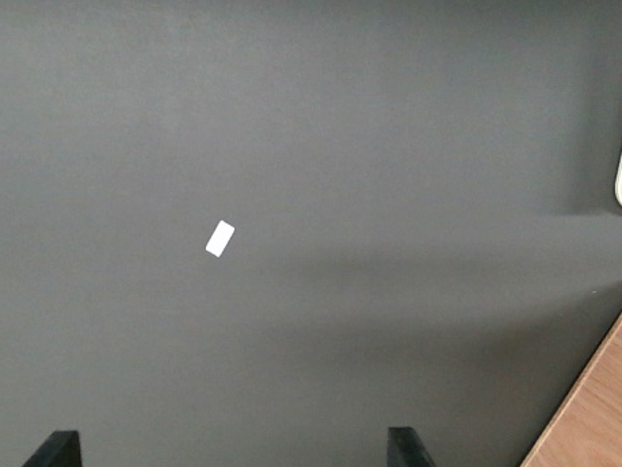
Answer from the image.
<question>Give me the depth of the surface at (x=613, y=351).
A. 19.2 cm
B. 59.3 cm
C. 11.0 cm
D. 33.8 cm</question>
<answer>B</answer>
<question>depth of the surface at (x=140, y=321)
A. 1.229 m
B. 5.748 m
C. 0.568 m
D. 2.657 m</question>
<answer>C</answer>
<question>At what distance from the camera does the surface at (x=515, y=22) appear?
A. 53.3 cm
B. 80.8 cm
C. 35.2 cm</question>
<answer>A</answer>
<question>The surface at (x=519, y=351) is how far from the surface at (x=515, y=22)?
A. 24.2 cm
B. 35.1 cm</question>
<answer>B</answer>
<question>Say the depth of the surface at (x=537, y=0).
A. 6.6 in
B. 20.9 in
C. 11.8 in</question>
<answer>B</answer>
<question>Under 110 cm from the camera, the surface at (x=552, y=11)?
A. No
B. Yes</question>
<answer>B</answer>
